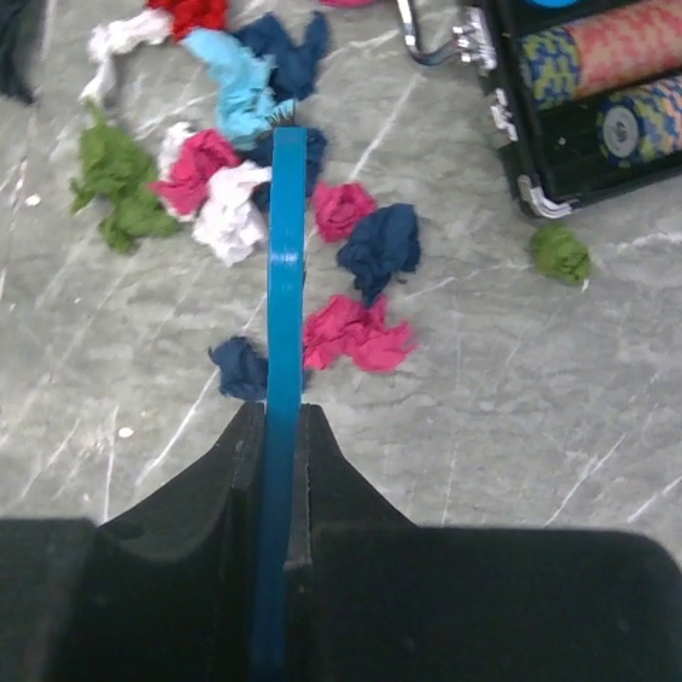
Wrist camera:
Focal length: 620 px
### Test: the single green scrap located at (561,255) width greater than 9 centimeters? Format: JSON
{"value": false}

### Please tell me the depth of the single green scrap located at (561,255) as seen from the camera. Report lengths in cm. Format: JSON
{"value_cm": 35.8}

